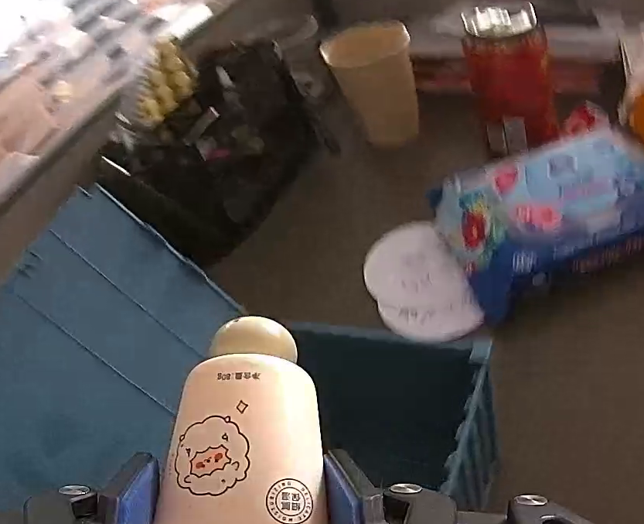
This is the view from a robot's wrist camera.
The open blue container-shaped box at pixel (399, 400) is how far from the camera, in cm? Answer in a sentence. The open blue container-shaped box at pixel (399, 400) lies at roughly 25.8 cm from the camera.
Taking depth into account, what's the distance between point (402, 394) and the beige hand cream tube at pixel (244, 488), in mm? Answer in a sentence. The 3D distance between point (402, 394) and the beige hand cream tube at pixel (244, 488) comes to 150 mm.
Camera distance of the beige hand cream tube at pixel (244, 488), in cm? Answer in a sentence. The beige hand cream tube at pixel (244, 488) sits 11.6 cm from the camera.
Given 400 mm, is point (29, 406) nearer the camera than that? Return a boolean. True
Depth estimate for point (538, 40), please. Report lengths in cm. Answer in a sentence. Relative to the camera, point (538, 40) sits at a depth of 37.5 cm.
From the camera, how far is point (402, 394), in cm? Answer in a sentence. The depth of point (402, 394) is 25.5 cm.
